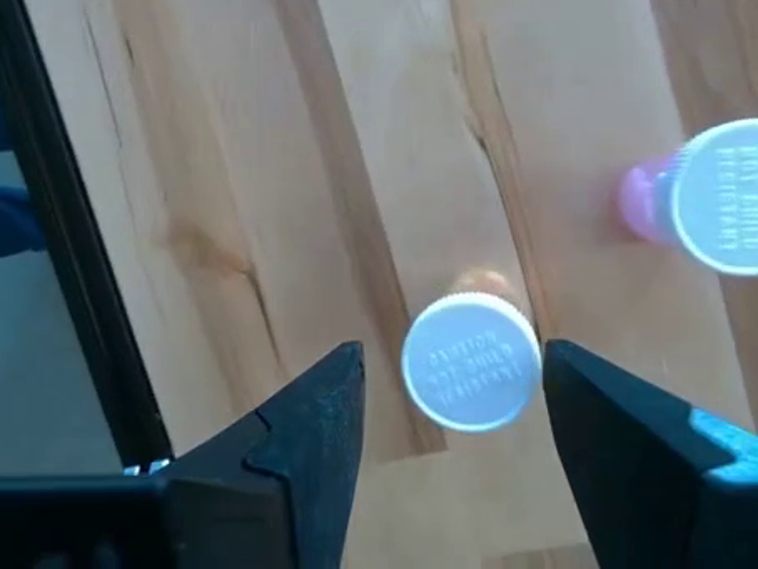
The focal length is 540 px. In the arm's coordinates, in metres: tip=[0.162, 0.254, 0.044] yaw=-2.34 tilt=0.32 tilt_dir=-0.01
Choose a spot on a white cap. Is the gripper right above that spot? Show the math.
White cap: pixel (471, 361)
Where the gripper would land: (463, 361)
Offset right in the image ≈ 0.003 m
Offset up in the image ≈ 0.001 m
Image right, in the arm's axes = (cos(yaw), sin(yaw)) = (cos(-2.34), sin(-2.34)) = (-0.696, -0.718)
Image up, in the arm's axes = (-sin(yaw), cos(yaw)) = (0.718, -0.696)
Move = offset right × image right + offset up × image up = 0.003 × (-0.696, -0.718) + 0.001 × (0.718, -0.696) = (-0.001, -0.003) m
New position = tip + move = (0.162, 0.254) + (-0.001, -0.003) = (0.161, 0.251) m
Length of the move = √((-0.001)² + (-0.003)²) = 0.003 m
Lined up (within 0.02 m)? 0.003 < 0.02, so yes
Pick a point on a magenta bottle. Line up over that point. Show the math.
Magenta bottle: pixel (752, 199)
Where the gripper would land: (463, 361)
Offset right in the image ≈ 0.049 m
Offset up in the image ≈ 0.032 m
Image right, in the arm's axes = (cos(yaw), sin(yaw)) = (cos(-2.34), sin(-2.34)) = (-0.696, -0.718)
Image up, in the arm's axes = (-sin(yaw), cos(yaw)) = (0.718, -0.696)
Move = offset right × image right + offset up × image up = 0.049 × (-0.696, -0.718) + 0.032 × (0.718, -0.696) = (-0.011, -0.057) m
New position = tip + move = (0.162, 0.254) + (-0.011, -0.057) = (0.151, 0.197) m
Length of the move = √((-0.011)² + (-0.057)²) = 0.058 m
Lined up to begin with (within 0.02 m)? 0.058 ≥ 0.02, so no
